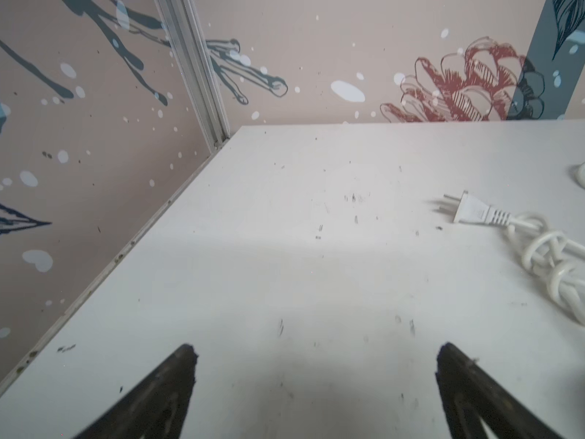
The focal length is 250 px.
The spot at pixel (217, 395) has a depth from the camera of 17.0 centimetres.
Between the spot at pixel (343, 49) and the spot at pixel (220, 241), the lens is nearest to the spot at pixel (220, 241).
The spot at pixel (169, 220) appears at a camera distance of 31.6 centimetres.
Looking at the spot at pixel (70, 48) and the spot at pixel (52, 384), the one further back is the spot at pixel (70, 48).
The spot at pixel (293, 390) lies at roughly 16.3 centimetres from the camera.
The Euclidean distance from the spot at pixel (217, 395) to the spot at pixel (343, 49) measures 46.6 centimetres.
